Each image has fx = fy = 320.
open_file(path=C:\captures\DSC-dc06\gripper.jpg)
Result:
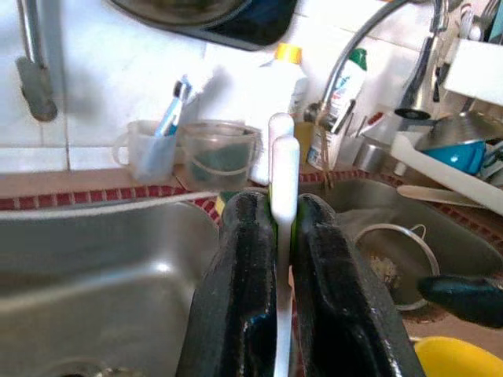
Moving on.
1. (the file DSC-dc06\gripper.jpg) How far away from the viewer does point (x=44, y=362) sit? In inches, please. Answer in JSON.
{"value_in": 15}
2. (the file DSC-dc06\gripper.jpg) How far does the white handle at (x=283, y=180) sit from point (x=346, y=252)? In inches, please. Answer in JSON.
{"value_in": 1}
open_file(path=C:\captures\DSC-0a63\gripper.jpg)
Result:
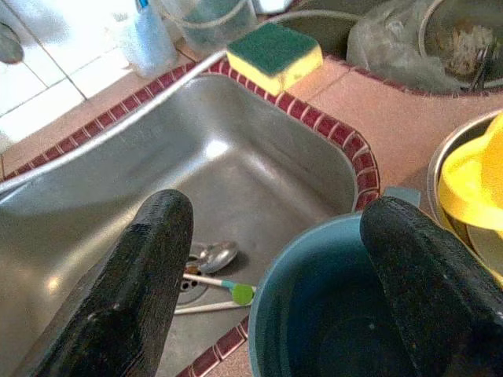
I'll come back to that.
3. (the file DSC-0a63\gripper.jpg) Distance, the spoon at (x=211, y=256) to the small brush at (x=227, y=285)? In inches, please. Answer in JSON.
{"value_in": 2}
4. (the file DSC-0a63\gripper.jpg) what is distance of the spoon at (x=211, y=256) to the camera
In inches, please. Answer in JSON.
{"value_in": 16}
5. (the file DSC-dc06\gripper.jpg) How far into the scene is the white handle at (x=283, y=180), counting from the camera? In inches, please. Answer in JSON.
{"value_in": 3}
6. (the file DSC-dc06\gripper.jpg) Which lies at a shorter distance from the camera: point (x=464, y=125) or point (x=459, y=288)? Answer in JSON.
{"value": "point (x=459, y=288)"}
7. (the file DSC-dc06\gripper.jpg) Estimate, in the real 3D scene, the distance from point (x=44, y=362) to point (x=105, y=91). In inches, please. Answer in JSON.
{"value_in": 14}
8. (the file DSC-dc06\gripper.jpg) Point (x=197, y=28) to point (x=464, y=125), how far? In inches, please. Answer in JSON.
{"value_in": 24}
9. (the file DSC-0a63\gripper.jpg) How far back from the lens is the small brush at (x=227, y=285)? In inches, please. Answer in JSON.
{"value_in": 15}
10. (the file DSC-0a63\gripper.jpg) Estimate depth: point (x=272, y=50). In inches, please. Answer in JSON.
{"value_in": 13}
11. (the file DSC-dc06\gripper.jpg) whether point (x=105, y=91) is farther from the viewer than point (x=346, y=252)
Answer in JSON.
{"value": true}
